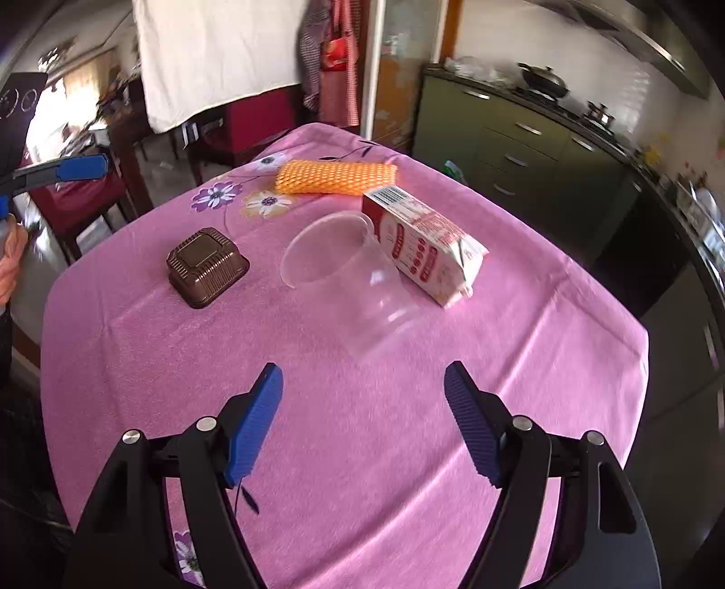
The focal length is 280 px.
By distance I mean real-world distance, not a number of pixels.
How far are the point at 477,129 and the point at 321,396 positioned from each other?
1.666 m

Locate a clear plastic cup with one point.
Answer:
(349, 281)

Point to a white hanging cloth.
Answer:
(218,55)

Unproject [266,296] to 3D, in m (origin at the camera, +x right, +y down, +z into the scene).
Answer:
(-0.078, -0.002, 0.225)

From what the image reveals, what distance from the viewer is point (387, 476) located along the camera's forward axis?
147 mm

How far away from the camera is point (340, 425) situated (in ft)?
0.546

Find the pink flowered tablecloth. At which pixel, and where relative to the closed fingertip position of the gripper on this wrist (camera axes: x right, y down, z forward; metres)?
[363,453], offset (0.001, 0.060, 0.026)

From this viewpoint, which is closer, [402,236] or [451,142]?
[402,236]

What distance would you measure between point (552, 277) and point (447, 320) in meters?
0.140

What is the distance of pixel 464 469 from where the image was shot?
14.9 centimetres

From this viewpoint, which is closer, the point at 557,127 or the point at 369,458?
the point at 369,458

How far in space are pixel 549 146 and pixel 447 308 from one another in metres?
1.535

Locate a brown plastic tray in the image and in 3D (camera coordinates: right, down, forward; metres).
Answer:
[206,265], at (-0.128, -0.028, 0.208)

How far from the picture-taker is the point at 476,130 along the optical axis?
129.2 cm

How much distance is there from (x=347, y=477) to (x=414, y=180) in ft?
1.067

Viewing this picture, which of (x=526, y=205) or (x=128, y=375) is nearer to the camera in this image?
(x=128, y=375)

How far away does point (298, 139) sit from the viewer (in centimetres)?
42.3

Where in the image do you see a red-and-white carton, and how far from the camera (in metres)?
[426, 243], 0.208 metres

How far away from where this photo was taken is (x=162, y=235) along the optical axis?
10.59 inches

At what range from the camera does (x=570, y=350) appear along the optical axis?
20.5 centimetres

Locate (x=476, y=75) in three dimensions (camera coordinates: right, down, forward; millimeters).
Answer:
(720, -1378, 1201)

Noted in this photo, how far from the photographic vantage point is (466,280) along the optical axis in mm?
200

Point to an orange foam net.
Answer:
(335, 178)
